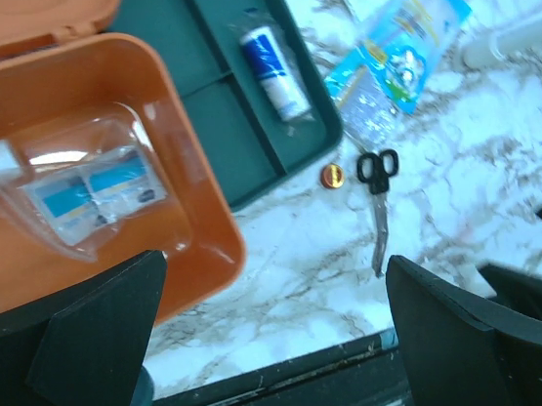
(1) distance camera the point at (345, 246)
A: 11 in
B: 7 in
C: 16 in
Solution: C
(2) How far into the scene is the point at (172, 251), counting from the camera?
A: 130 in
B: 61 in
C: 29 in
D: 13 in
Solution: D
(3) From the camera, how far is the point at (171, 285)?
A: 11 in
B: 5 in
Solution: A
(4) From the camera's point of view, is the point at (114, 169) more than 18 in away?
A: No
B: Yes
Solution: A
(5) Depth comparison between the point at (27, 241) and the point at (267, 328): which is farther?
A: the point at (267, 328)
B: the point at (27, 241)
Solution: A
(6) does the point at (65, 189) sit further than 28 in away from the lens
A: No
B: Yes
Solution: A
